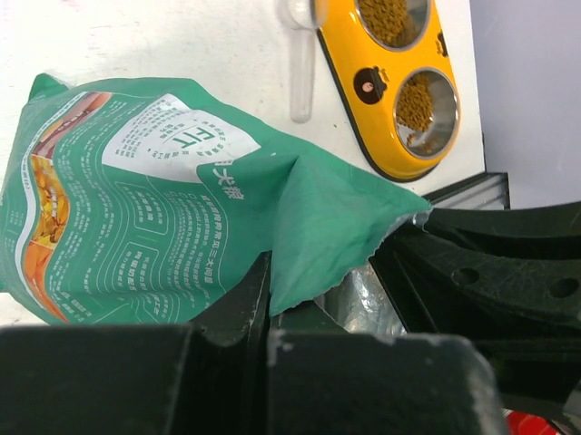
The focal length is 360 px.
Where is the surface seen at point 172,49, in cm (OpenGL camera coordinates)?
(-13.5, 20.2, -41.5)

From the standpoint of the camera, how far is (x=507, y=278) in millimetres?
120

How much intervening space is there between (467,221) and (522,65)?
0.643 metres

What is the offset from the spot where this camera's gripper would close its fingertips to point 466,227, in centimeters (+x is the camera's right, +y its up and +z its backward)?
(8.0, 1.5, -0.1)

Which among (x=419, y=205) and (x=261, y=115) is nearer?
(x=419, y=205)

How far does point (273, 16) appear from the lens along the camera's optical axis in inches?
18.28

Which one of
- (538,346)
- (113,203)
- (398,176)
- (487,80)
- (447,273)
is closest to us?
(538,346)

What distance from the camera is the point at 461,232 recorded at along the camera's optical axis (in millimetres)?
152

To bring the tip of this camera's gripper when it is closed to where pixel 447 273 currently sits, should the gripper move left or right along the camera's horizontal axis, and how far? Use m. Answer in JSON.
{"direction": "right", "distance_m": 0.066}

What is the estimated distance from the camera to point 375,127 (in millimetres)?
527

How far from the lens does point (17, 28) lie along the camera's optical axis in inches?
13.70

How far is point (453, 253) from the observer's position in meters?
0.143

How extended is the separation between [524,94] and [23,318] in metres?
0.833

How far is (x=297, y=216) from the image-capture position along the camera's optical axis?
0.383 feet

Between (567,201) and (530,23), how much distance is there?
12.58 inches

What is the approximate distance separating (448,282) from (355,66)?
435mm

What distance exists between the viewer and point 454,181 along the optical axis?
2.182 feet

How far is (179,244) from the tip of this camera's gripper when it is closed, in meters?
0.046

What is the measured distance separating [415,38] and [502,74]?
25.0cm

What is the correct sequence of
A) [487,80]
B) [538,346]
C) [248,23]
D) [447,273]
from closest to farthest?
[538,346], [447,273], [248,23], [487,80]

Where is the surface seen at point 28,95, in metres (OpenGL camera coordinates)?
(-0.264, 0.128, -0.358)

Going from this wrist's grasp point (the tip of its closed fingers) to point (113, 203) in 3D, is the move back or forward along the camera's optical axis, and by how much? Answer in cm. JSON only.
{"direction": "forward", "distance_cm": 2.0}

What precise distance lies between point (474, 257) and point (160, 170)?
0.133 m

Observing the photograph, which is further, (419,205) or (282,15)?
(282,15)

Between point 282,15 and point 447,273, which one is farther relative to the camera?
point 282,15

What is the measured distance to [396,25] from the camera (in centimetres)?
53.2

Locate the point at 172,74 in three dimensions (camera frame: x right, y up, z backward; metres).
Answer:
(-0.136, 0.173, -0.419)
